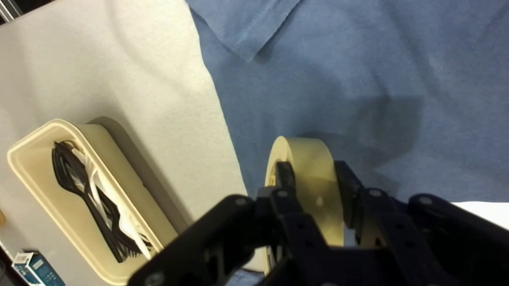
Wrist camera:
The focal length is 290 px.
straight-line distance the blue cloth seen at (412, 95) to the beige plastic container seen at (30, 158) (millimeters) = 409
